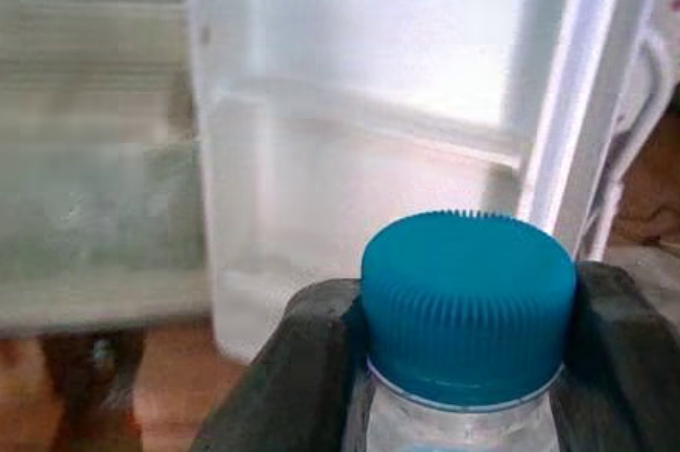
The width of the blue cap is 0.027 m.
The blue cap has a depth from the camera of 0.078 m.
